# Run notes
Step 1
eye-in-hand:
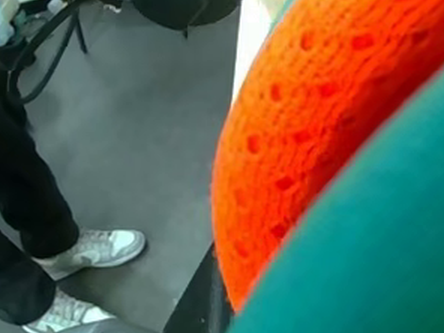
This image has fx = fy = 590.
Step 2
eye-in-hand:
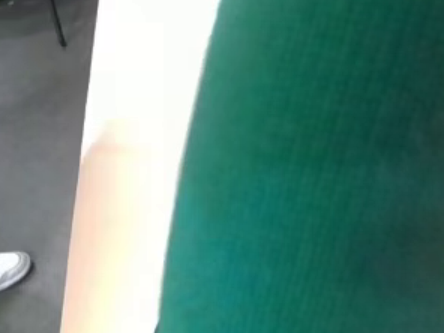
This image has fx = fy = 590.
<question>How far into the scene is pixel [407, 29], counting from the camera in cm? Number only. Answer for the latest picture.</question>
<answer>4.7</answer>
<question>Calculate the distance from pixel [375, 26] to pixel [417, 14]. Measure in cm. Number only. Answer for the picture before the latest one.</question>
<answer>0.4</answer>
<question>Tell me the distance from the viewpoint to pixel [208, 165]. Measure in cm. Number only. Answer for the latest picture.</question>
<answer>6.7</answer>
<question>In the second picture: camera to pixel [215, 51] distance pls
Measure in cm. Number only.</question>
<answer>6.1</answer>
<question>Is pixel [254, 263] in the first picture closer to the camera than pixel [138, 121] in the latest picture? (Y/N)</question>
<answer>Y</answer>
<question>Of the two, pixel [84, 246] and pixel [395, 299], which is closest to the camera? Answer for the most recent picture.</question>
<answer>pixel [395, 299]</answer>
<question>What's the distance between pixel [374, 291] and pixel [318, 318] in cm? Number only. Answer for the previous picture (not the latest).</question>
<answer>0.5</answer>
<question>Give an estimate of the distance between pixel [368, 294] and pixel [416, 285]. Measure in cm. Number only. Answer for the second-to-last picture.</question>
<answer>0.4</answer>
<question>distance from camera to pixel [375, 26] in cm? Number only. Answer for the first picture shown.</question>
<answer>5.2</answer>
